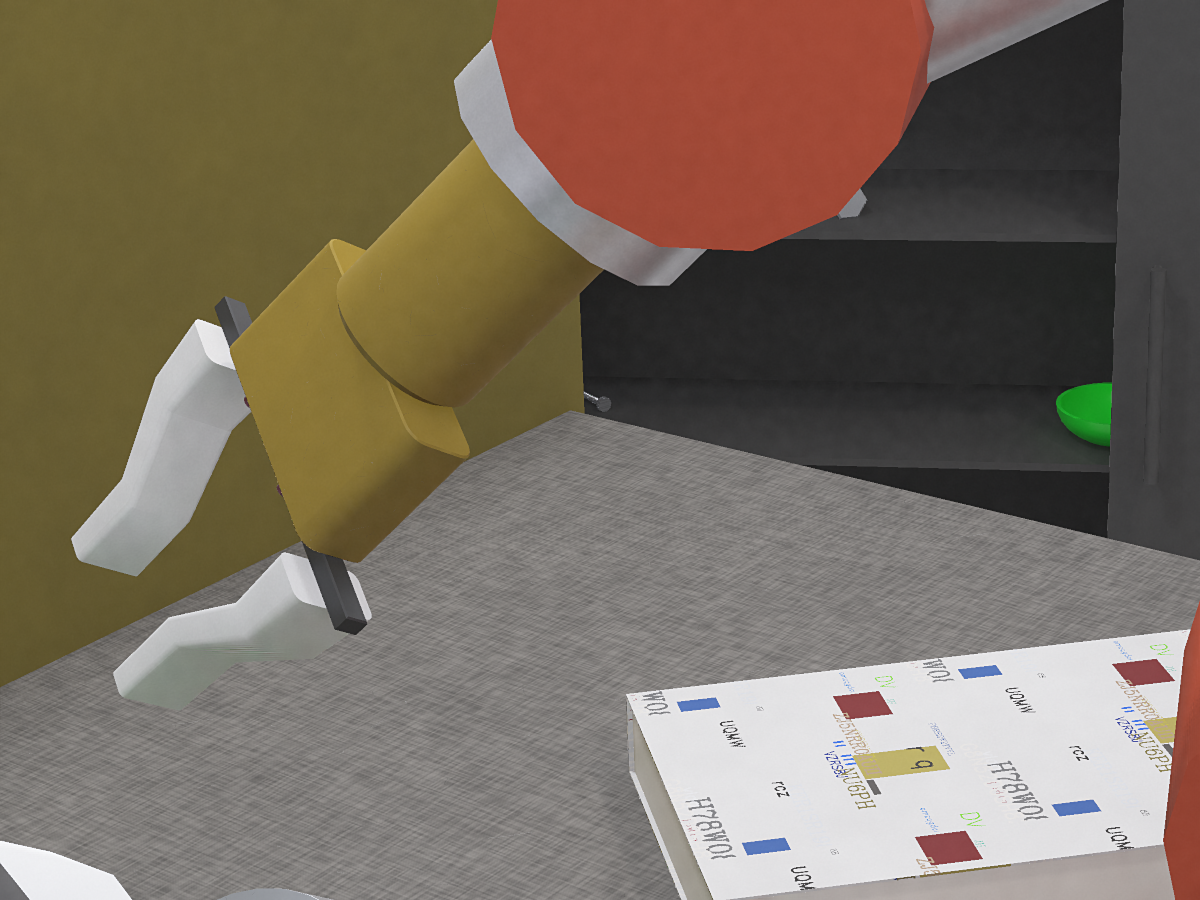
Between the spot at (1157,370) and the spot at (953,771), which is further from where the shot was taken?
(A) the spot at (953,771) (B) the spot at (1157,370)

(B) the spot at (1157,370)

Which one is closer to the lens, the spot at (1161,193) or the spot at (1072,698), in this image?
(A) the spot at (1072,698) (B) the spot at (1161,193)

(A) the spot at (1072,698)

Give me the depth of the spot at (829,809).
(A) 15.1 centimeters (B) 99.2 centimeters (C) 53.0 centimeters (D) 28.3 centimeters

(B) 99.2 centimeters

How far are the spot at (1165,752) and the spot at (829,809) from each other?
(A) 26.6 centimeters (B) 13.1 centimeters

(B) 13.1 centimeters

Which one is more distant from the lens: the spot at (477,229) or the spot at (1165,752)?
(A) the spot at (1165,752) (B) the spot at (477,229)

(A) the spot at (1165,752)

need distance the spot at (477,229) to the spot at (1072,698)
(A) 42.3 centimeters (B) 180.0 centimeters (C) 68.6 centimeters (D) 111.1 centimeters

(A) 42.3 centimeters

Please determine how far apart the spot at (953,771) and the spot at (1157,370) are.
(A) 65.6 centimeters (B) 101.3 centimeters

(B) 101.3 centimeters

